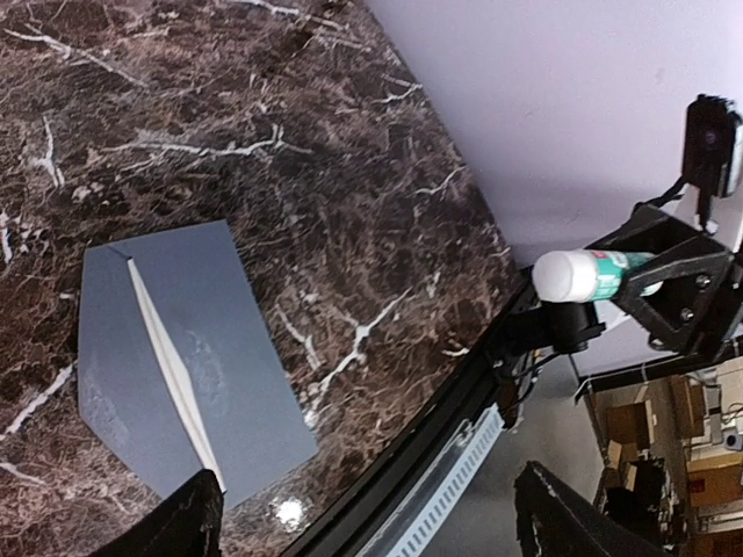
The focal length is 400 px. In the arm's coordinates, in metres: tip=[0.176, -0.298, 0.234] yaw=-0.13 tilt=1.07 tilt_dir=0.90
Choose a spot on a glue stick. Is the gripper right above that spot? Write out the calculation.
Glue stick: pixel (582, 275)
Spot straight below the gripper: (161, 455)
Offset right in the picture ~ 0.081 m
Offset up in the picture ~ 0.071 m
Picture right, in the arm's axes = (cos(yaw), sin(yaw)) = (cos(-0.13), sin(-0.13)) = (0.992, -0.130)
Picture up, in the arm's axes = (-sin(yaw), cos(yaw)) = (0.130, 0.992)
Move = offset right * picture right + offset up * picture up = 0.081 * (0.992, -0.130) + 0.071 * (0.130, 0.992) = (0.090, 0.060) m
Target = tip + move = (0.176, -0.298) + (0.090, 0.060) = (0.266, -0.238) m
Length of the move = sqrt(0.090**2 + 0.060**2) = 0.108 m
Lined up (within 0.02 m)? 0.108 >= 0.02, so no
